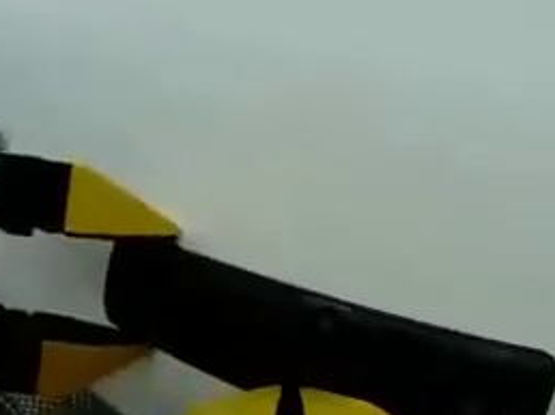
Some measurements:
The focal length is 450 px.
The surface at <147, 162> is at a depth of 17.4 centimeters.
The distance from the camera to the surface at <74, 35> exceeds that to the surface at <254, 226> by 5.5 centimeters.
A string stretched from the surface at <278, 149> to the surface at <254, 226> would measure 2.7 centimeters.
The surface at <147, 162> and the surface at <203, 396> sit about 9.2 centimeters from each other.
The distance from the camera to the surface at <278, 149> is 15.0 centimeters.
